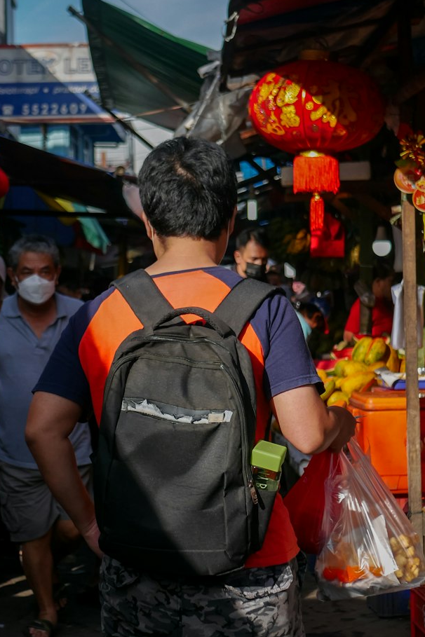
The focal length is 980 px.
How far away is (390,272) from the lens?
28.0 ft

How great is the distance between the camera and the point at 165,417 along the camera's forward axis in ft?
6.81

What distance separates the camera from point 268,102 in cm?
583

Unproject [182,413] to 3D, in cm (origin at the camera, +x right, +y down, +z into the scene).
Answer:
(-6, 20, 207)

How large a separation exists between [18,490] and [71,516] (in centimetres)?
294

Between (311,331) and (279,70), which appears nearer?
(279,70)

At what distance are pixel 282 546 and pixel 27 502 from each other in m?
3.26

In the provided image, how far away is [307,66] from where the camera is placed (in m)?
5.75

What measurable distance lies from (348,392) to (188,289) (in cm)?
478

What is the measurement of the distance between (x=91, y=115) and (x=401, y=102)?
57.9ft

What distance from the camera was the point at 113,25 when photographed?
1133cm

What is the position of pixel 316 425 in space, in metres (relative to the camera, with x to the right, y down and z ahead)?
(0.24, 0.24, 2.25)

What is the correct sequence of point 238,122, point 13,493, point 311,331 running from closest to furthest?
point 13,493 < point 238,122 < point 311,331

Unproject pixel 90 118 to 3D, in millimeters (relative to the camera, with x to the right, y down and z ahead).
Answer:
(-2888, -4741, 23258)

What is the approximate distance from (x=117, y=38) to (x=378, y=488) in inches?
364

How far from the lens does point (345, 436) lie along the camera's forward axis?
8.64ft

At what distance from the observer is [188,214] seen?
2316mm

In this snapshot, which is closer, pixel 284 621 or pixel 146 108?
pixel 284 621

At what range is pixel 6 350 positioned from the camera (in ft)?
17.9

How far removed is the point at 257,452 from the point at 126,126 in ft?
36.1

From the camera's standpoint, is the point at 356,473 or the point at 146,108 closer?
the point at 356,473

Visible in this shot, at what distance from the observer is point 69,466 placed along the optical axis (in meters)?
2.42

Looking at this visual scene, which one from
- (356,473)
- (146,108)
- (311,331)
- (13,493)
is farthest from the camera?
(146,108)
